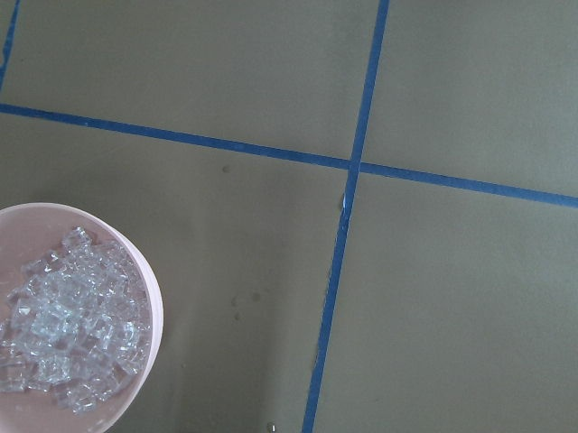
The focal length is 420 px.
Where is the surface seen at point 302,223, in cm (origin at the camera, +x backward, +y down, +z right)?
(-42.4, 0.8, 1.3)

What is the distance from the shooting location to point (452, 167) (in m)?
0.418

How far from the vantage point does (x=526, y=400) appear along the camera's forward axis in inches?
15.45

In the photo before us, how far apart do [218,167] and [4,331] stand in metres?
0.256

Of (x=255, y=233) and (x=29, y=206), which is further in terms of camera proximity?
(x=255, y=233)

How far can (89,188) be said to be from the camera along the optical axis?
1.454 feet

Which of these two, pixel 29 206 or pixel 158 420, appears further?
pixel 158 420

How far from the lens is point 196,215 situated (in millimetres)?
432

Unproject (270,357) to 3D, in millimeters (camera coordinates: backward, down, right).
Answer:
(-413, 141, -19)

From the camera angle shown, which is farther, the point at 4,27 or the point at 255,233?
the point at 4,27

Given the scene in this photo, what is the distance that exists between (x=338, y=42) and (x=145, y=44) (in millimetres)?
208

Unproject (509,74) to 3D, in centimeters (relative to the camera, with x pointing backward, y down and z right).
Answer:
(-42.3, -14.3, 22.3)

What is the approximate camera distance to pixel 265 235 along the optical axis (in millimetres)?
425

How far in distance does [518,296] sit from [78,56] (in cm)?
52.3

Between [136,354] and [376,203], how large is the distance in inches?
10.49

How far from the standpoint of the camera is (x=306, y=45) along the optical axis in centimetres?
44.1

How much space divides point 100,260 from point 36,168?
14.7 centimetres

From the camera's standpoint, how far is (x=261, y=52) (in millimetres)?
444

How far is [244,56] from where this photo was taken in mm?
445

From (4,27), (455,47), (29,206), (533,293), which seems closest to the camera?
(29,206)

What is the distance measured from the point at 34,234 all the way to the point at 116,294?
0.311 feet

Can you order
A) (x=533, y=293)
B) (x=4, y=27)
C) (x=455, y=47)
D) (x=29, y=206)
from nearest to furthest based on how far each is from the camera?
(x=29, y=206) < (x=533, y=293) < (x=455, y=47) < (x=4, y=27)

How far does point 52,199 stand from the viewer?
1.460ft
